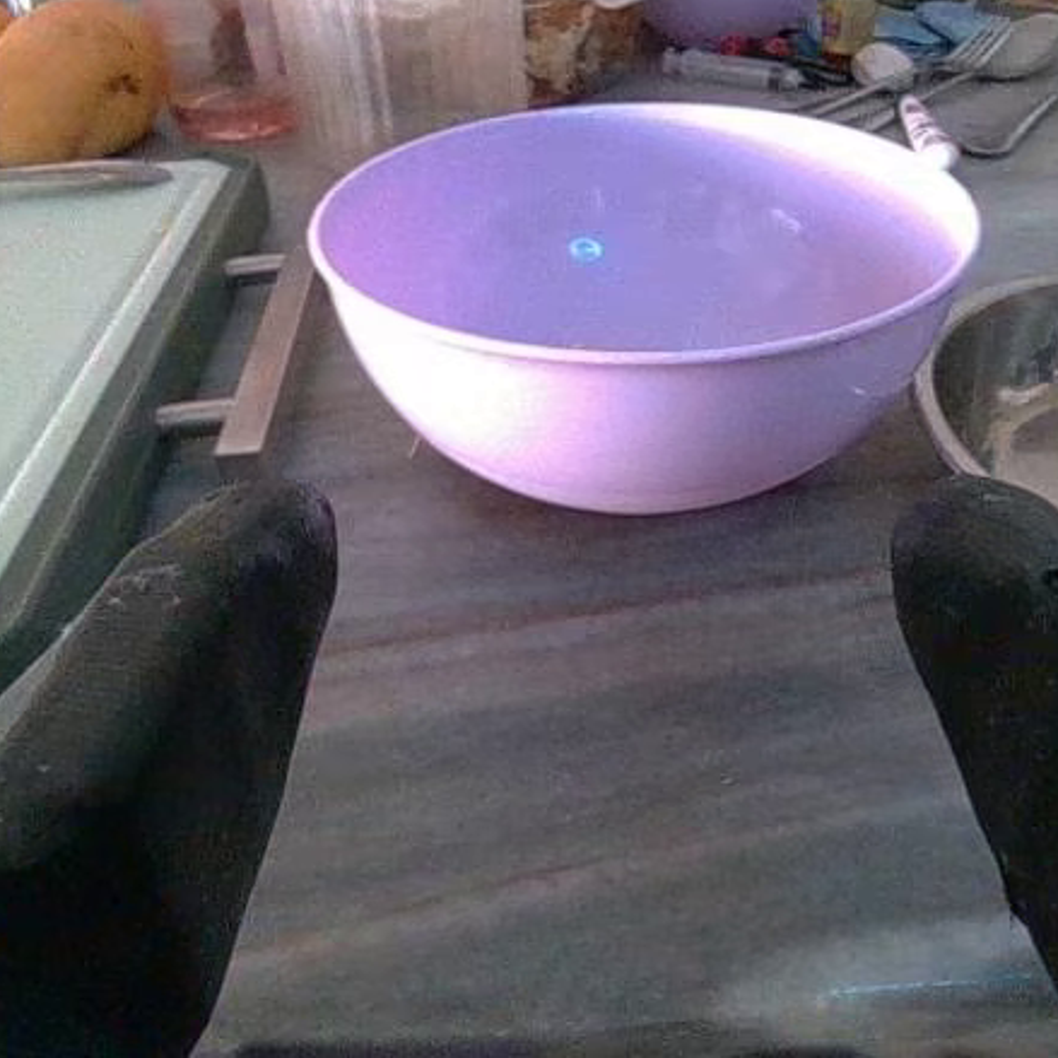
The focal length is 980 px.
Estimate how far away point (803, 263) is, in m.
0.239
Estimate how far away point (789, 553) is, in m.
0.204
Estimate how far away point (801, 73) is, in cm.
48.0
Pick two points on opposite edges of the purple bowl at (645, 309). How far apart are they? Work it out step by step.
True span ≈ 11.2 cm
Endpoints: (336, 309), (948, 309)
Span in the image = 948 − 336 = 612 px
